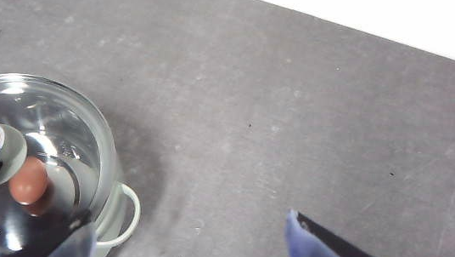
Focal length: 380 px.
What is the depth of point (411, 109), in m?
0.64
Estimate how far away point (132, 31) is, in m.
0.68
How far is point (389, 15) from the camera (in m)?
0.68
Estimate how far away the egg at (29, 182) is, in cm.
37.1
